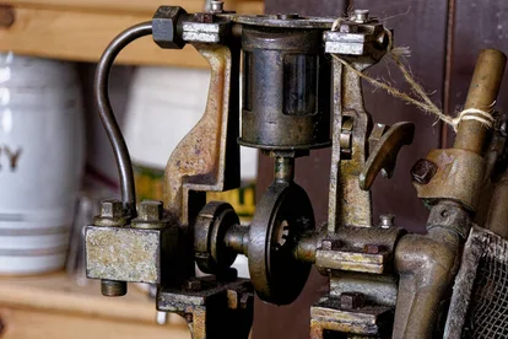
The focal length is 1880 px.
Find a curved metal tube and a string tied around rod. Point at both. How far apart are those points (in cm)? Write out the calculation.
Curved metal tube: pixel (109, 116), depth ≈ 195.2 cm
String tied around rod: pixel (416, 87), depth ≈ 193.4 cm
Gap across the image ≈ 31.9 cm
Depth gap = 195.2 - 193.4 = 1.8 cm
Distance = sqrt(gap across the image^2 + depth gap^2) = sqrt(31.9^2 + 1.8^2) = 32.0 cm
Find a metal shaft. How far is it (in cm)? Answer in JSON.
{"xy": [481, 100], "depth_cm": 193.1}
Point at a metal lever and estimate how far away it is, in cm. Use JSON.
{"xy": [384, 150], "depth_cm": 186.8}
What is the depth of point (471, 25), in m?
2.337
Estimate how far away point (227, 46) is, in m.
1.913
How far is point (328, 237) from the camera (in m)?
1.881
